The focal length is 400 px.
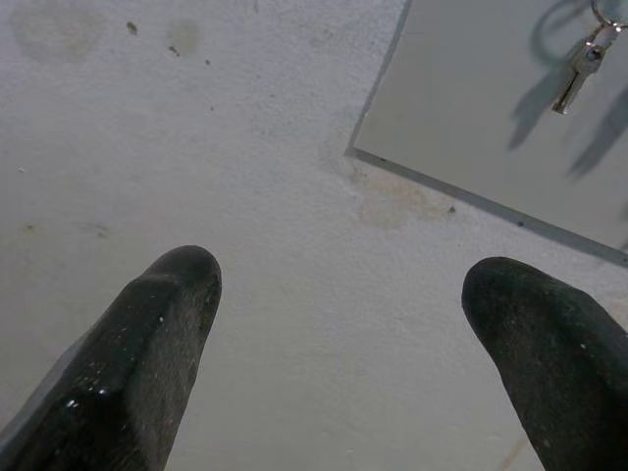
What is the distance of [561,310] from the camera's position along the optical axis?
0.07 metres

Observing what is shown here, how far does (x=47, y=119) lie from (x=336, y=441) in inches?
17.14

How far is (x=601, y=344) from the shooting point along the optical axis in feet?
0.21

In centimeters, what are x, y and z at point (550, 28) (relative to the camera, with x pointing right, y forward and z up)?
(14.6, 25.0, 12.8)

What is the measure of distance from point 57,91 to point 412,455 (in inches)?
19.70

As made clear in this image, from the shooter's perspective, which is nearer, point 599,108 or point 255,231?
point 599,108

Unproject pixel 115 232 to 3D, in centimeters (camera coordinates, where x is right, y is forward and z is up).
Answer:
(-19.4, 38.3, 0.2)

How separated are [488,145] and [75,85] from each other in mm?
328

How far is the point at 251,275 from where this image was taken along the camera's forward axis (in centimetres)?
37.7

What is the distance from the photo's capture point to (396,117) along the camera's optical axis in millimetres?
291

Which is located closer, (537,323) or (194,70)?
(537,323)

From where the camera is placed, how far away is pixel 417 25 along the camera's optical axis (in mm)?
264

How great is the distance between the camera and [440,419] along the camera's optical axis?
41.6cm

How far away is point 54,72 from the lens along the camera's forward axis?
323 mm

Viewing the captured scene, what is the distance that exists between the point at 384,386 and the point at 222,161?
0.892 ft

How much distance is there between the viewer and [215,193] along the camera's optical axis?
13.64 inches

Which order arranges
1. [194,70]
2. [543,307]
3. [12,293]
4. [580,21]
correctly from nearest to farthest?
[543,307] → [580,21] → [194,70] → [12,293]

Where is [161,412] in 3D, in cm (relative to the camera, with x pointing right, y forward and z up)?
(-2.7, 7.0, -3.1)

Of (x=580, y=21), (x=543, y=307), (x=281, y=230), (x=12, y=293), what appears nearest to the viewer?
(x=543, y=307)

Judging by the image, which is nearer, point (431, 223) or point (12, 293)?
point (431, 223)

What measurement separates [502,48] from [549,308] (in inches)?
9.55

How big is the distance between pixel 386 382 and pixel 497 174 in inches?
9.16

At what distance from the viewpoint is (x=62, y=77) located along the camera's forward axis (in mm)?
324
